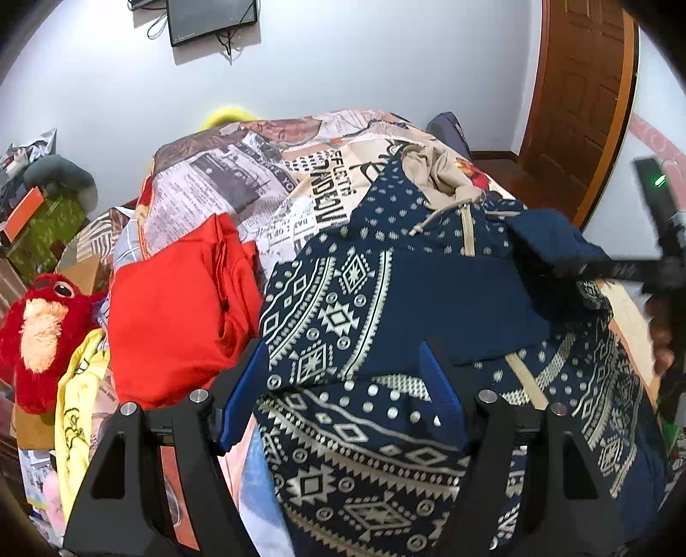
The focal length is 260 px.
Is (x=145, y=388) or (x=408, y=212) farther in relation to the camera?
(x=408, y=212)

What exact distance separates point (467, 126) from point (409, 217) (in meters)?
1.641

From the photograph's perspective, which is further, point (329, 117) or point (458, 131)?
point (458, 131)

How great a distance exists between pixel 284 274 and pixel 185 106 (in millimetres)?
1207

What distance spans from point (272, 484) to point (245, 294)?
19.6cm

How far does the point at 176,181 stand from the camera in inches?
15.25

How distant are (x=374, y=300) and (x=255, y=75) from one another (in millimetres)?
1238

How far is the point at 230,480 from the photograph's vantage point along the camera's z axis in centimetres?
17.0

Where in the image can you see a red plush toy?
[43, 334]

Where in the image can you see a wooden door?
[583,99]

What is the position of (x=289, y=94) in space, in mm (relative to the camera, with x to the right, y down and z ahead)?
(-263, -881, 1035)

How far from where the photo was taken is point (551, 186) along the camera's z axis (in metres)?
1.415

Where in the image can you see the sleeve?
(553, 244)

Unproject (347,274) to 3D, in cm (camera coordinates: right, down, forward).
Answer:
(0.4, -0.2, 27.9)

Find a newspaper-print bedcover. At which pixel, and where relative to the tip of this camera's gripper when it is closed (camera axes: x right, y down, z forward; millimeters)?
[257,180], offset (-159, -211, 311)

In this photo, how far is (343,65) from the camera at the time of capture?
98.9cm

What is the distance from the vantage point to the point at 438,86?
1.181 meters

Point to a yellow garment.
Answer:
[81, 385]

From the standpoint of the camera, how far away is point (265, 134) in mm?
528

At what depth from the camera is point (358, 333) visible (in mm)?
233

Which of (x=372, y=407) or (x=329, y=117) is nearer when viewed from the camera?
(x=372, y=407)

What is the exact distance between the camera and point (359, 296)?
10.22 inches
